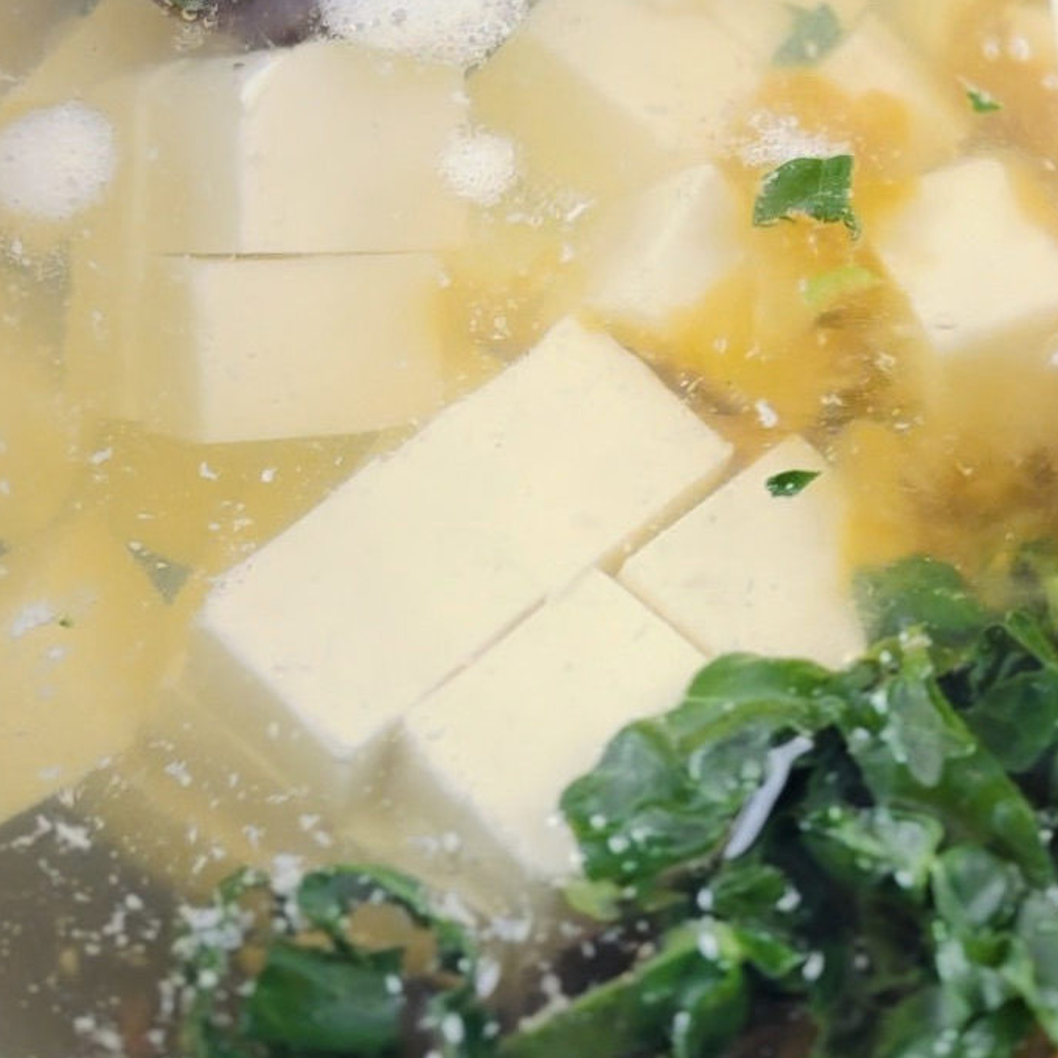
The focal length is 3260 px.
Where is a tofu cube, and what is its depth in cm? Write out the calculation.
Pixel: (441, 553)
Opposite edges: (224, 715), (665, 386)
Apparent span = sqrt((665 - 224)**2 + (715 - 386)**2) = 550 px
True span ~ 5.3 cm
Distance = focal length * true span / apparent span = 3260 * 5.3 / 550 = 31.4 cm
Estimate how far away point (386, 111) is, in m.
0.340
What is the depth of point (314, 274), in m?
0.328
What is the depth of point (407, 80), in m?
0.344
